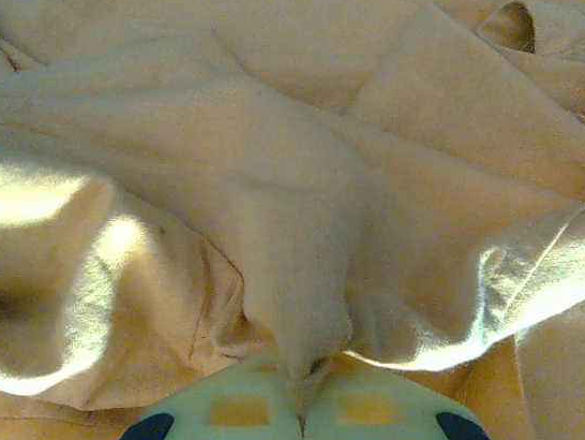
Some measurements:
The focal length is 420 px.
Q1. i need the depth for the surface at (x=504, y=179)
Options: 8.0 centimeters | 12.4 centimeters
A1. 12.4 centimeters

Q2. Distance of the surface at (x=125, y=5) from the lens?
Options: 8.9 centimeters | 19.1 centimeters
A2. 19.1 centimeters

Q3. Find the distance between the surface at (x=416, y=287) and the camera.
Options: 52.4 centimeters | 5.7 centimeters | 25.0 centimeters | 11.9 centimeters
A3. 11.9 centimeters

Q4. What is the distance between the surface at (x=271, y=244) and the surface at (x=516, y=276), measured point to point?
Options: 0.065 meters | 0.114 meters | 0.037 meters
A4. 0.065 meters

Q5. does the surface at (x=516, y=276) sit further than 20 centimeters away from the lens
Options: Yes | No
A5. No

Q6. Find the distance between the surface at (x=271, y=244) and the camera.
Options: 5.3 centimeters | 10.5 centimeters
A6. 10.5 centimeters

